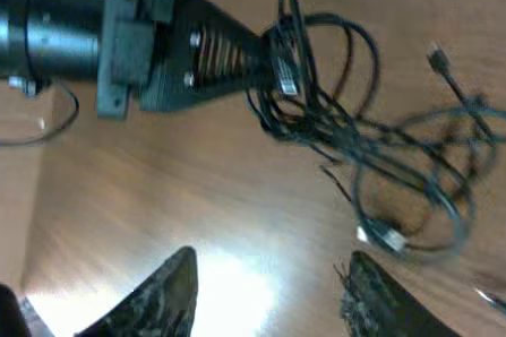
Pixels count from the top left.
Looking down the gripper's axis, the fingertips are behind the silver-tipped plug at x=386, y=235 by 7.2 inches.
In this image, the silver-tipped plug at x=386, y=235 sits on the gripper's right.
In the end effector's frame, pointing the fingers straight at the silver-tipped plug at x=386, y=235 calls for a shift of 3.8 inches to the right and 5.6 inches down.
